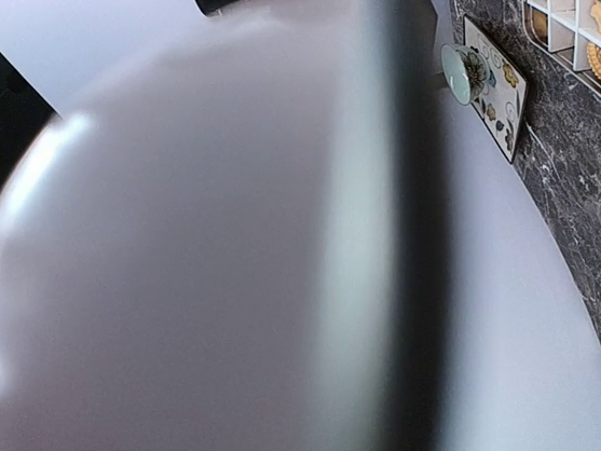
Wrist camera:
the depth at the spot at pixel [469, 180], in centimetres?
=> 70.1 centimetres, roughly.
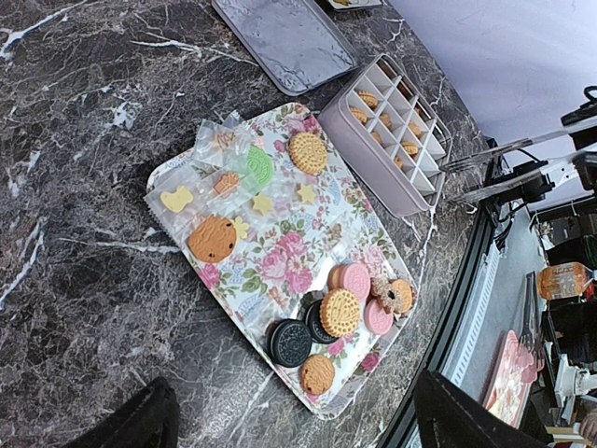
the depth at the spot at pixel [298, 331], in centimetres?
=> 28.4 centimetres, roughly.
